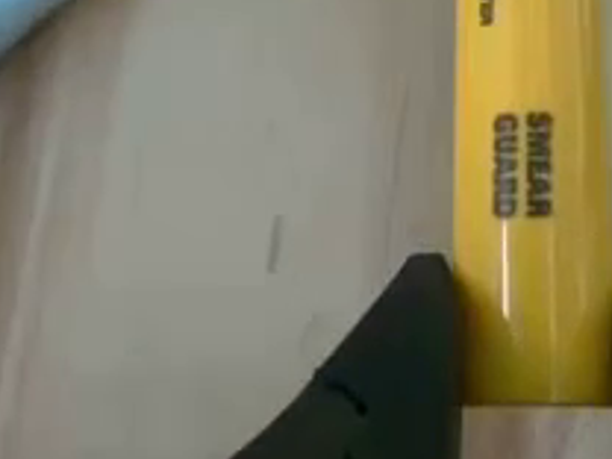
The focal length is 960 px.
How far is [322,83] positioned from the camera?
0.15 m

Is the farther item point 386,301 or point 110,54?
point 110,54

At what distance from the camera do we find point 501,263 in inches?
3.64

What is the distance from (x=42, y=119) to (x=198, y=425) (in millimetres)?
53

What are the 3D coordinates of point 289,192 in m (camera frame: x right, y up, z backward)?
(-0.002, 0.006, -0.149)

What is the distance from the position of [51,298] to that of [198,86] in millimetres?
39

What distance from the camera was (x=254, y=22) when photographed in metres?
0.16

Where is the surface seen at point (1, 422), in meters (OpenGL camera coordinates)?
(-0.041, -0.026, -0.142)

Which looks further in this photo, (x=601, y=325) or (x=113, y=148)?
(x=113, y=148)

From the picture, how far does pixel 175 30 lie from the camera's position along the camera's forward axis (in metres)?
0.16

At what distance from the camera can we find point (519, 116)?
0.10 meters

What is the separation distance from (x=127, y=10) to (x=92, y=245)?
3.9cm

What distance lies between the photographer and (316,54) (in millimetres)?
155

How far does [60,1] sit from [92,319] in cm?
5.2

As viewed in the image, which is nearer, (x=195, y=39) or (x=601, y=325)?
(x=601, y=325)

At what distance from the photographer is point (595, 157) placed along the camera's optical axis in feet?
0.31

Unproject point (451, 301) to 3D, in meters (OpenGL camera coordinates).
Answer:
(0.015, -0.007, -0.096)

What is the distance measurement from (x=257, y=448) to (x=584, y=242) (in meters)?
0.04

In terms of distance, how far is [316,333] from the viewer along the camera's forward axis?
14.4 cm

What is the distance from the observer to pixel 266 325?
0.14 meters

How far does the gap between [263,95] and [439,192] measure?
0.03m
